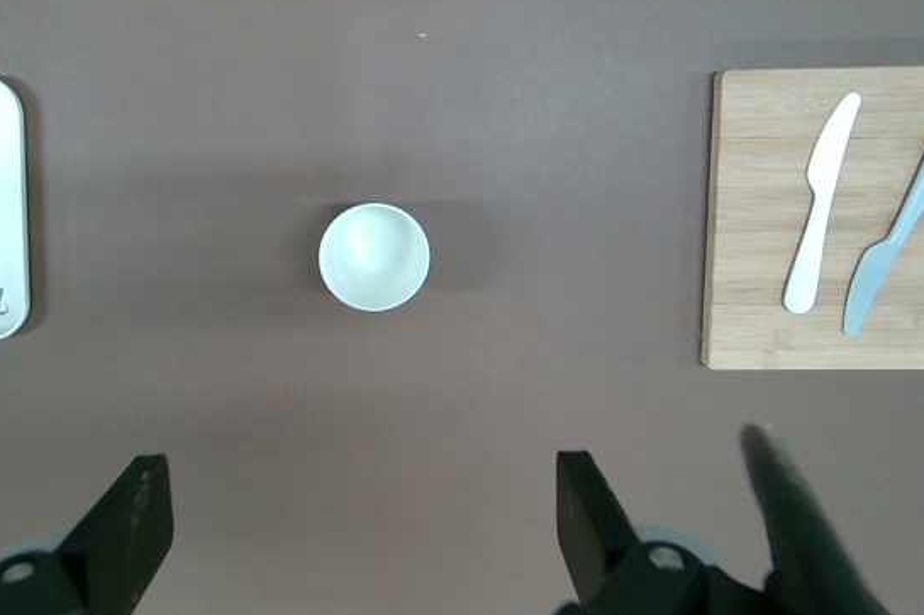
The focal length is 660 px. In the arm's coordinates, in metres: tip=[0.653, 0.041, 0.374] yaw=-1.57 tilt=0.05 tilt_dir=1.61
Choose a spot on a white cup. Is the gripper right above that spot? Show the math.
White cup: at (373, 249)
Where the gripper would land: (411, 247)
Offset right in the picture ≈ -0.032 m
Offset up in the picture ≈ -0.006 m
Picture right, in the arm's axes = (cos(yaw), sin(yaw)) = (cos(-1.57), sin(-1.57)) = (0.001, -1.000)
Picture up, in the arm's axes = (-sin(yaw), cos(yaw)) = (1.000, 0.001)
Move = offset right · picture right + offset up · picture up = -0.032 · (0.001, -1.000) + (-0.006) · (1.000, 0.001) = (-0.006, 0.032) m
New position = tip + move = (0.653, 0.041) + (-0.006, 0.032) = (0.647, 0.073) m
Distance to move = √((-0.006)² + 0.032²) = 0.033 m
Lined up (within 0.02 m)? 0.033 ≥ 0.02, so no
